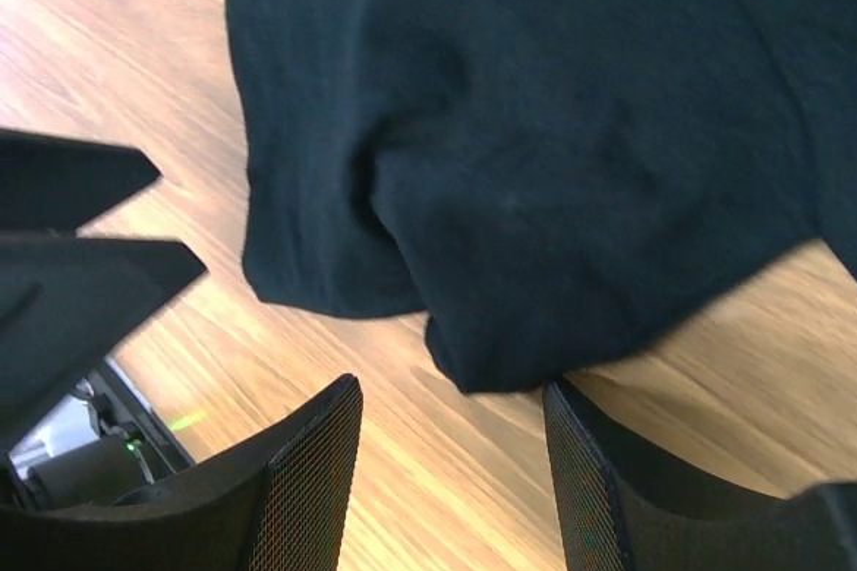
From the fingertips, the distance to the black cloth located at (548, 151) comes to 6.3 centimetres.
